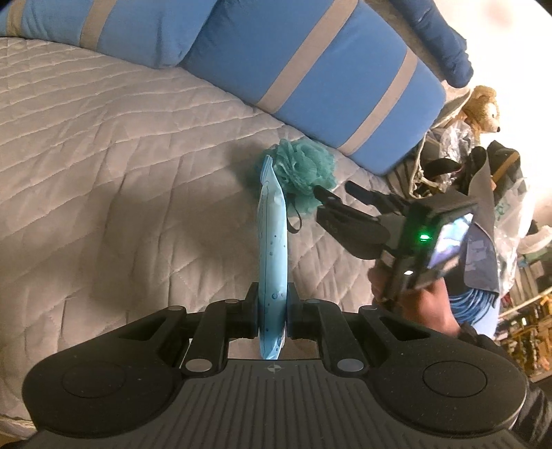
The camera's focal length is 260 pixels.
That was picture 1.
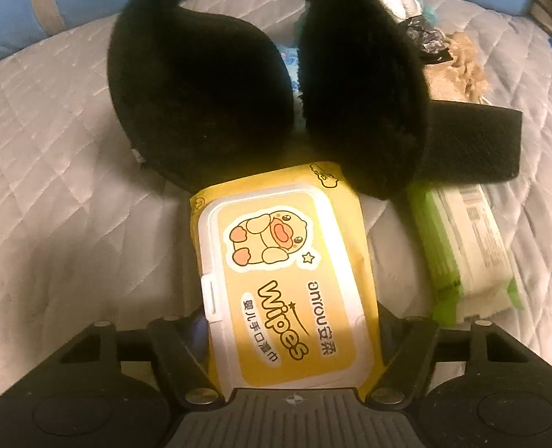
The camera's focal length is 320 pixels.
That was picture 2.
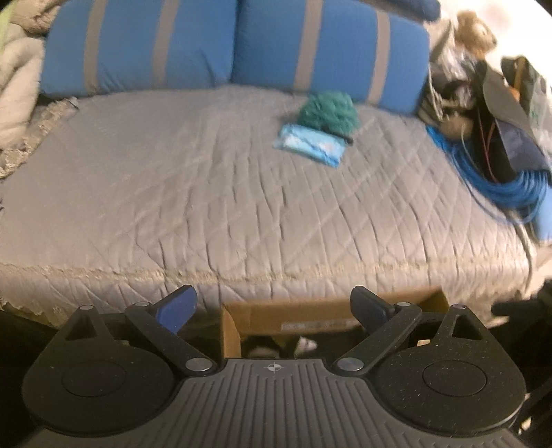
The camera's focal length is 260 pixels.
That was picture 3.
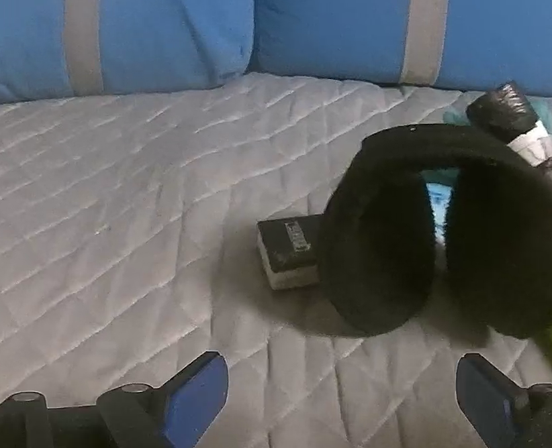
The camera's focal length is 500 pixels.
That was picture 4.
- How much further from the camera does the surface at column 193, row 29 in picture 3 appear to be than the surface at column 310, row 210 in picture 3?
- 0.127m
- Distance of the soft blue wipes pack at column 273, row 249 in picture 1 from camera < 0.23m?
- yes
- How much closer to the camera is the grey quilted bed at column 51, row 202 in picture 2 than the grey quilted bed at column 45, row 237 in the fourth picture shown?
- 0.172m
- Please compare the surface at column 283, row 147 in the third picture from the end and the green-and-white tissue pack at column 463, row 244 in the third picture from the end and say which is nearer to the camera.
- the green-and-white tissue pack at column 463, row 244 in the third picture from the end
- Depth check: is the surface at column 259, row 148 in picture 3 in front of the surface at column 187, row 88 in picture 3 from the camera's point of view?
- yes
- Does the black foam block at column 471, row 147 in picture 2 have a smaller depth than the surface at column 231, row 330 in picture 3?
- yes
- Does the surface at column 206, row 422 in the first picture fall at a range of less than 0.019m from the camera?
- no
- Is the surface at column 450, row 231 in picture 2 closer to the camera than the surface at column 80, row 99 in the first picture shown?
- yes
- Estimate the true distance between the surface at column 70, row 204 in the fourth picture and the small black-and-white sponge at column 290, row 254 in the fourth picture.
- 0.203m
